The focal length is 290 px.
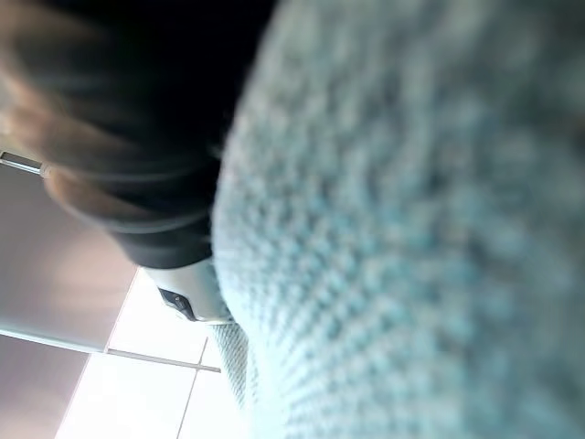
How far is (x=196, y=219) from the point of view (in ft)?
0.25

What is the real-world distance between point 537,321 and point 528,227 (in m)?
0.01

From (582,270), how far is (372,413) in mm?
35

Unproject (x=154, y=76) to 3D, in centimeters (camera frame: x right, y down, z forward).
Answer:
(-2.0, -2.6, 4.7)

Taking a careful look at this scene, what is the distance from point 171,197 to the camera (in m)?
0.07

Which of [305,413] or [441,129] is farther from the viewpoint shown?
[305,413]

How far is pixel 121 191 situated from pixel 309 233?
0.172 feet

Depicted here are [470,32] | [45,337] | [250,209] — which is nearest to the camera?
[470,32]

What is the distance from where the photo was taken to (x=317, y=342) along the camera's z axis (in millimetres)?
57

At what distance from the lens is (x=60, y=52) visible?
0.160 feet

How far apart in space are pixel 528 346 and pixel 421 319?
1.1 cm

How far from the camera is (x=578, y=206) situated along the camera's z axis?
29 mm

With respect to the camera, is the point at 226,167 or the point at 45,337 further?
the point at 45,337

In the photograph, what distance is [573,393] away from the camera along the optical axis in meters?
0.03

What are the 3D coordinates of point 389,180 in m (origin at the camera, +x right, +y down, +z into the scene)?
(0.015, -0.007, 0.040)

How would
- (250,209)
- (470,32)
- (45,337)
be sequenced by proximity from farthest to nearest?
(45,337), (250,209), (470,32)

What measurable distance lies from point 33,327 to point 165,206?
1339 mm

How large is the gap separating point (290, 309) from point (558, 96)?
51 mm

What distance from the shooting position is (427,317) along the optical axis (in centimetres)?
3.9

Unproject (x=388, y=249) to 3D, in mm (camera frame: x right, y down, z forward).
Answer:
(16, 2, 41)

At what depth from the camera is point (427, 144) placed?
3.7 centimetres

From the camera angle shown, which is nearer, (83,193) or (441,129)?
(441,129)

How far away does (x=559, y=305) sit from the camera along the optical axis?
3.0 cm
